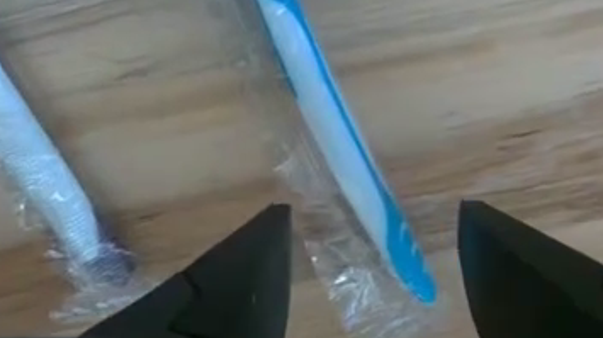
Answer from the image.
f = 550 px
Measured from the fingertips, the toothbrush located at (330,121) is 30mm away.
